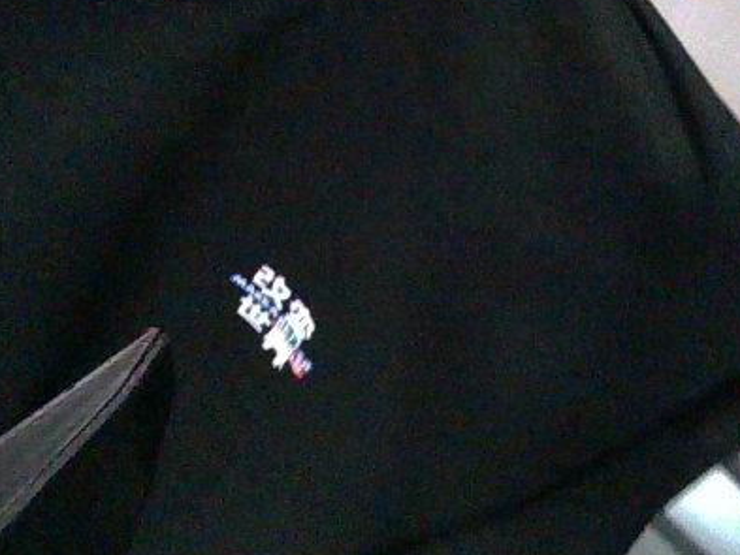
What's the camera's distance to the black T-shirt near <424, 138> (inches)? 8.2 in.
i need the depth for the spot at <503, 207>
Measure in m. 0.207 m.
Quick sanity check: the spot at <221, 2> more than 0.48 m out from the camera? No.
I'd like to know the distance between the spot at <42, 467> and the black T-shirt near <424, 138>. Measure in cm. 15.4 cm.
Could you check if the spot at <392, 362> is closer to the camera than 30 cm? Yes.
